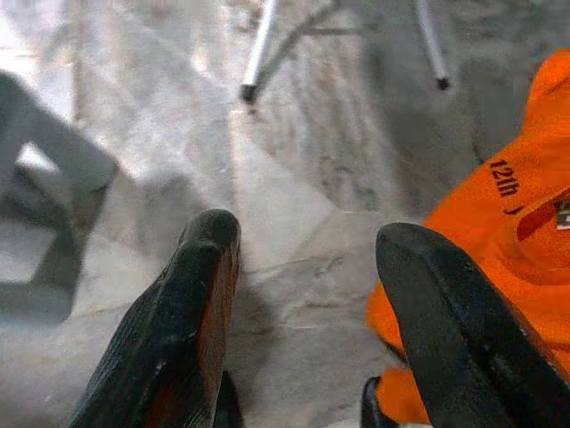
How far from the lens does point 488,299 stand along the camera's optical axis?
0.204 ft

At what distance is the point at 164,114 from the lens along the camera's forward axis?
0.72 m

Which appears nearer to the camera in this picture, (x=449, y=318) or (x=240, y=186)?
(x=449, y=318)

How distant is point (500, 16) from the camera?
3.091ft

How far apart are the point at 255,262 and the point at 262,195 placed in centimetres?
13.4

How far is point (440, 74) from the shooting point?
2.787ft

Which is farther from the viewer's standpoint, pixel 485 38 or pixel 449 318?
pixel 485 38

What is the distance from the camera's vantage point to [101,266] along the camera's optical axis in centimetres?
63.9

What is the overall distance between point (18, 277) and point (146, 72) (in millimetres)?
444

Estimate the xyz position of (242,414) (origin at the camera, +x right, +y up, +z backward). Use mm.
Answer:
(-78, -349, -634)

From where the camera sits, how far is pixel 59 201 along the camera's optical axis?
643 mm

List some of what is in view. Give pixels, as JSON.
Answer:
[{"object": "orange garment", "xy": [498, 223]}]

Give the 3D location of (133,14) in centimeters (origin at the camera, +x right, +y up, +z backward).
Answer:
(-32.0, 41.8, -74.3)

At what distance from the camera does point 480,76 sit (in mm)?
901

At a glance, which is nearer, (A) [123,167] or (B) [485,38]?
(A) [123,167]

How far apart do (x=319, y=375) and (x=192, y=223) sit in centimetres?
66.4

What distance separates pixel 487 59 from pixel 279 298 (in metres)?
0.80

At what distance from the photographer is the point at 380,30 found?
87.1 cm
